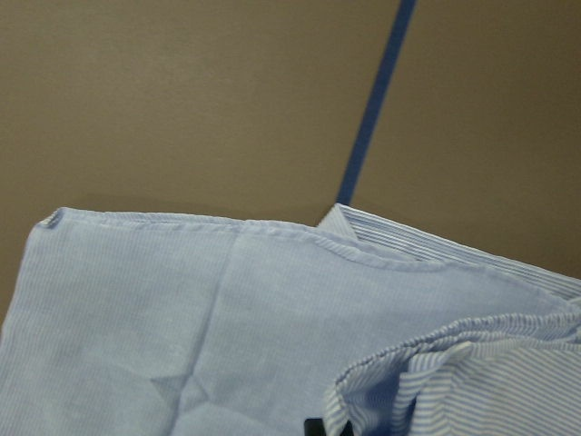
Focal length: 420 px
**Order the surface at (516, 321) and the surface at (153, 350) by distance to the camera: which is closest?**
The surface at (516, 321) is the nearer one.

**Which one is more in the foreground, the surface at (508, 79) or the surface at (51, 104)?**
It looks like the surface at (508, 79) is nearer.

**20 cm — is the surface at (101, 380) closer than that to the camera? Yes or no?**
No

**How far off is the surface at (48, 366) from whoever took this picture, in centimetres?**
It's roughly 30.0 cm from the lens.

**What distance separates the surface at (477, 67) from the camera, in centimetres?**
Its depth is about 27.1 cm.

